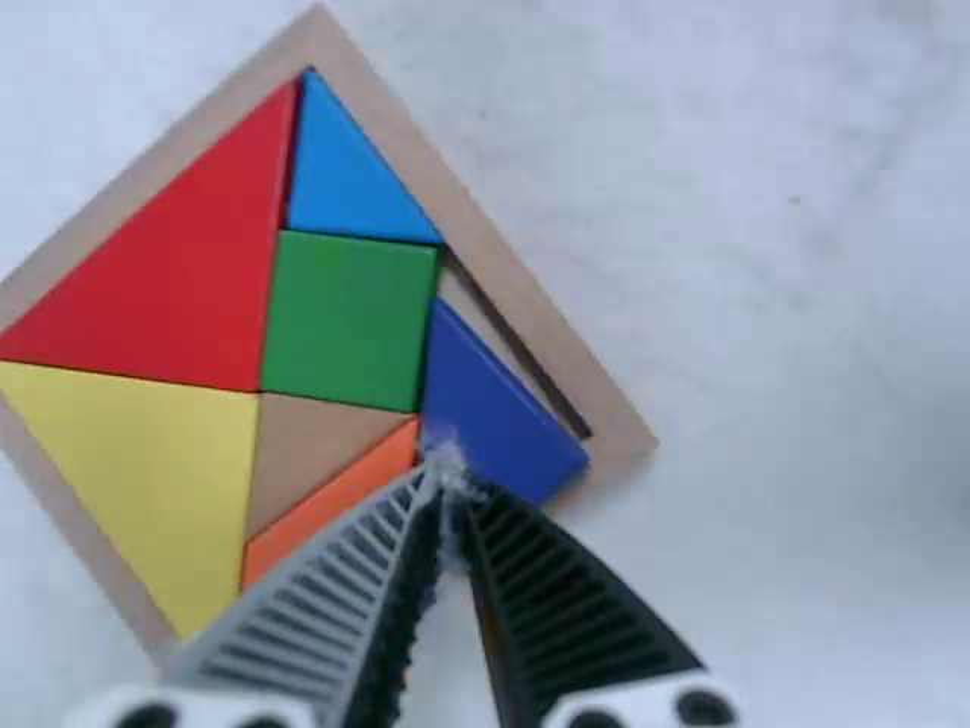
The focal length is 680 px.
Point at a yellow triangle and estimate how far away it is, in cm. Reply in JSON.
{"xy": [137, 472], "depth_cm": 15.4}
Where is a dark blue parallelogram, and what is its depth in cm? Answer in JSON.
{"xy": [491, 411], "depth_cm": 14.3}
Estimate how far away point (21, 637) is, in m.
0.17
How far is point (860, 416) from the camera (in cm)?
13.9
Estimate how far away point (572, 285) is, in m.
0.15
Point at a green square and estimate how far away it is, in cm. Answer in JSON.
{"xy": [350, 319], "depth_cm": 14.4}
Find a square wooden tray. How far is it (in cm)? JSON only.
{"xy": [425, 182], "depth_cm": 14.2}
